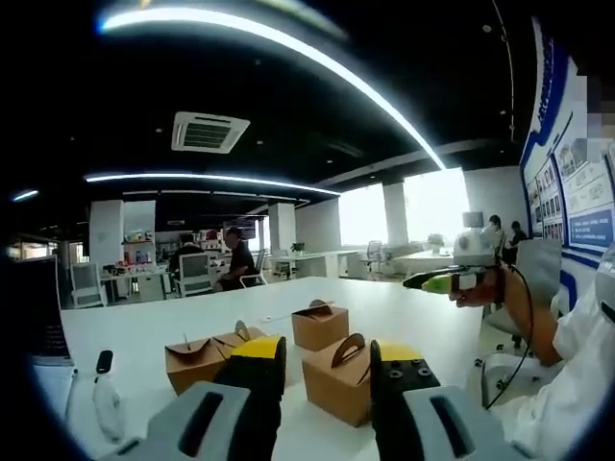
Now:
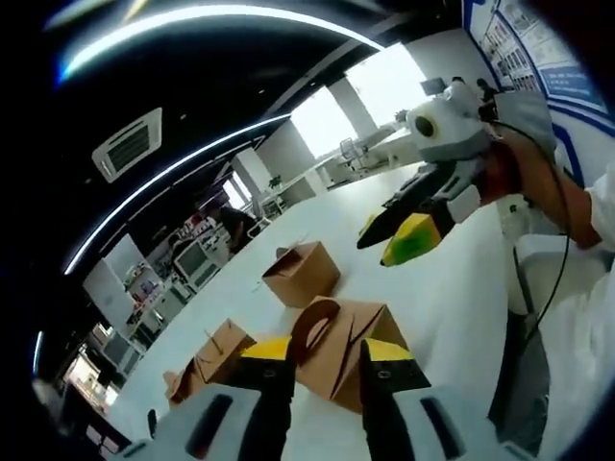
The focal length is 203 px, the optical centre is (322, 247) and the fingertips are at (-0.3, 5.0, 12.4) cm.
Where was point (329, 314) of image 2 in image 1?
[359, 345]
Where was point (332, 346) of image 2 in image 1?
[353, 368]
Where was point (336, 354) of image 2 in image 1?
[355, 376]
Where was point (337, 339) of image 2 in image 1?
[358, 364]
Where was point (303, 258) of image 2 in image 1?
[332, 315]
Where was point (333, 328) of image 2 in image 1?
[357, 356]
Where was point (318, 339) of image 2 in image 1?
[344, 360]
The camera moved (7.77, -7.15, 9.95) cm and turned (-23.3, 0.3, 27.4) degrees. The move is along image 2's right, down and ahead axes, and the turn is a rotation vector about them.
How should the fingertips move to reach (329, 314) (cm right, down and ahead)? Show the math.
Match in image 1: (359, 345)
Lens distortion: too large to triangulate
Depth by eye ≈ 18.4 cm
Right of the camera ≈ 0.6 cm
Down from the camera ≈ 6.3 cm
From the fingertips = (right, down, depth) − fingertips = (0.6, 6.3, 18.4) − (-0.3, 5.0, 12.4) = (0.9, 1.3, 6.0) cm
Between the fingers? no
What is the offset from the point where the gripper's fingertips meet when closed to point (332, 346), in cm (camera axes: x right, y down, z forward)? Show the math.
Match in image 1: (353, 368)
Lens distortion: large, but it has little effect on this depth
Without the rotation = (353, 368) rotated by (23.3, -0.3, -27.4) degrees = (376, 253)
Parallax in y = 253 − 346 = -93 px
Pixels from centre = 253 − 247 = 6 px
Depth = (focal length × move down − pixels from centre × move ahead) / parallax = (203 × (-7.15) − 6 × 9.95) / (-93) = (-1451.45 − 59.7) / (-93) = -1511.15 / (-93) = 16.2 cm
Right of the camera ≈ 0.8 cm
Down from the camera ≈ 8.6 cm
From the fingertips = (right, down, depth) − fingertips = (0.8, 8.6, 16.2) − (-0.3, 5.0, 12.4) = (1.1, 3.6, 3.8) cm
Between the fingers? no
